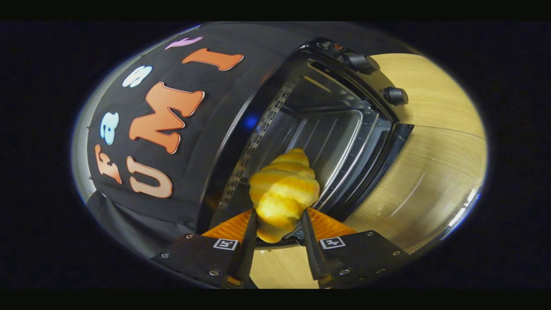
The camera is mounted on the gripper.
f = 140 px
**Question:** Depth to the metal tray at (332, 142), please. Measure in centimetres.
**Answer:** 20.1 cm

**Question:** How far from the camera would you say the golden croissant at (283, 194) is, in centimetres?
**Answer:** 11.7 cm

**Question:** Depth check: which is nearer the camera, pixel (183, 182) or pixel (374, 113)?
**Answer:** pixel (374, 113)

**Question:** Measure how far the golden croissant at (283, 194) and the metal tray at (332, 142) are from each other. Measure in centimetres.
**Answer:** 13.0 cm

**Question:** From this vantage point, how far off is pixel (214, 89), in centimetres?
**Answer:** 41.6 cm

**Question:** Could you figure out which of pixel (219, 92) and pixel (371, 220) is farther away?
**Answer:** pixel (219, 92)

